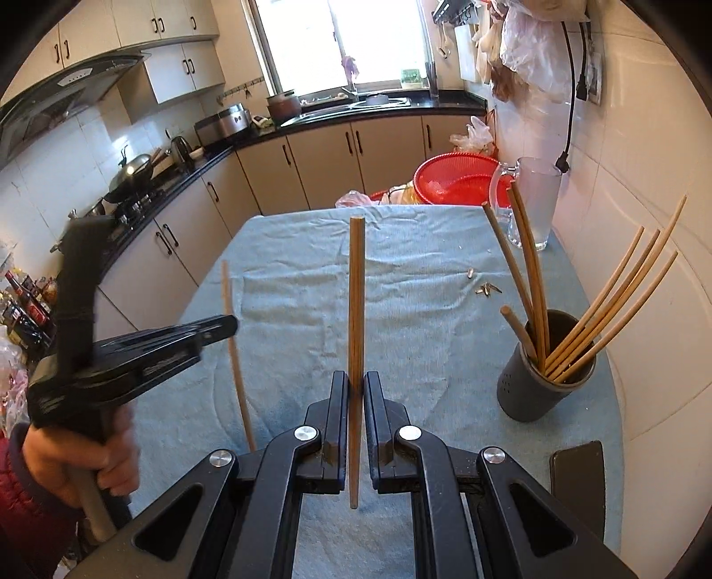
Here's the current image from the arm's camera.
The additional distance from the camera to the point at (251, 166), beyond the point at (507, 336), is 1127 millimeters.
Comparing the point at (393, 124) with the point at (434, 474), the object at greater depth is the point at (393, 124).
Between the point at (172, 108) and the point at (291, 393), the one more in the foreground is the point at (291, 393).
